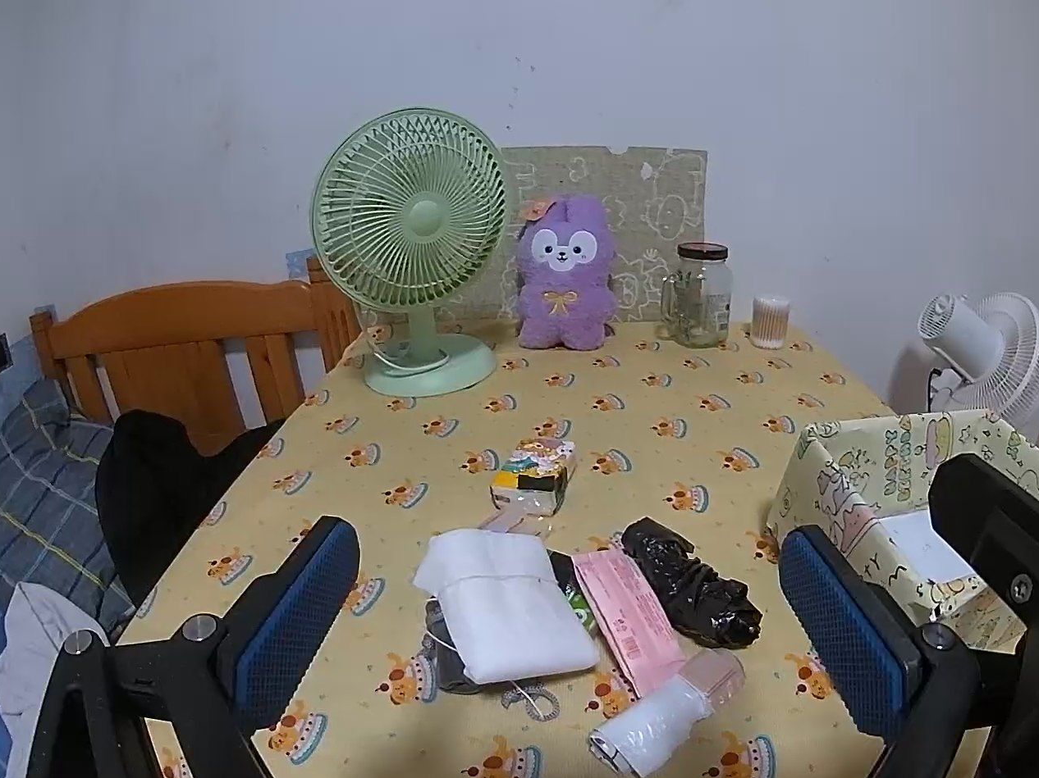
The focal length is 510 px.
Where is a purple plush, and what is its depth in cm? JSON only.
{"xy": [568, 248], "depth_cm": 67.4}
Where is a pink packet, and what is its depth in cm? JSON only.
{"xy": [632, 619], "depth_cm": 25.5}
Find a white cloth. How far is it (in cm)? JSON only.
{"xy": [513, 626], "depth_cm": 22.1}
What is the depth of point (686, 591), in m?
0.268
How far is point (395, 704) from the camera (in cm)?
22.2
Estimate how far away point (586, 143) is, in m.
0.692
